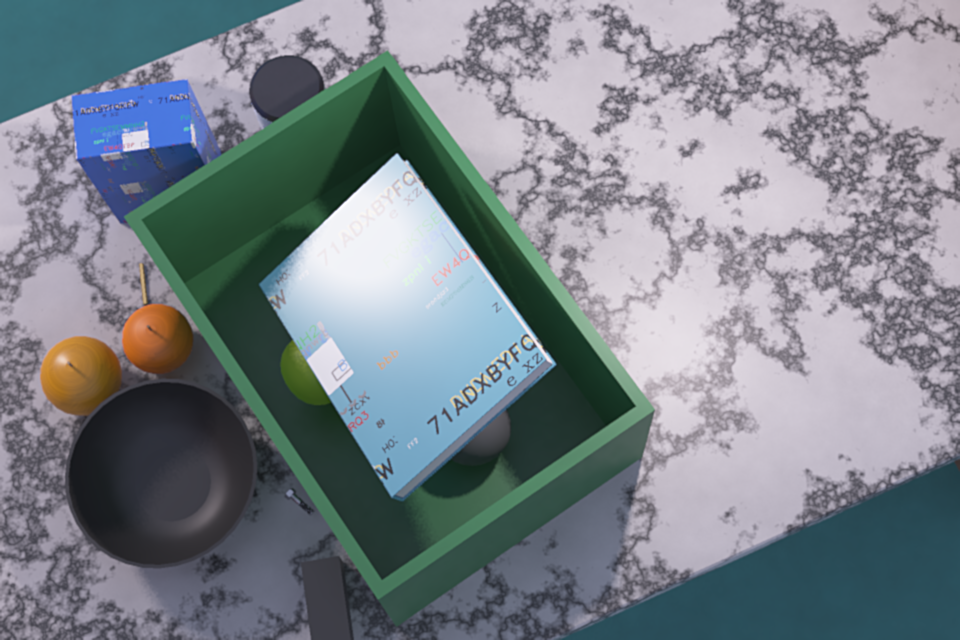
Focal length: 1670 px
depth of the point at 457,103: 1.57 m.
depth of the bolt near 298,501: 1.46 m.
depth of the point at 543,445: 1.47 m.
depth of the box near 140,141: 1.40 m.
